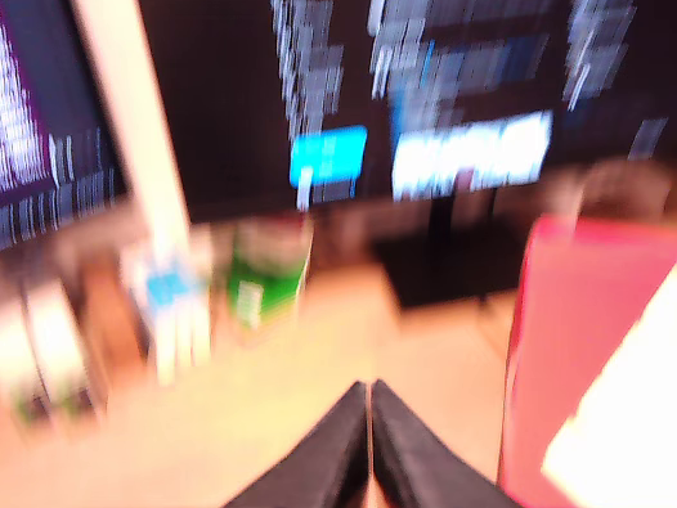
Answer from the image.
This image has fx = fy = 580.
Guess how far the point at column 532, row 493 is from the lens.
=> 27.0 centimeters.
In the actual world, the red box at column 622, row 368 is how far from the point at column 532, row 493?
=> approx 10.9 centimeters
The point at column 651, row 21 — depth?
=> Approximately 50.9 centimeters.
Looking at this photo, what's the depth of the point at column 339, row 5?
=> The camera is 45.9 centimeters from the point at column 339, row 5.
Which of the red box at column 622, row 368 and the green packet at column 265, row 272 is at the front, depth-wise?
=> The red box, it seems.
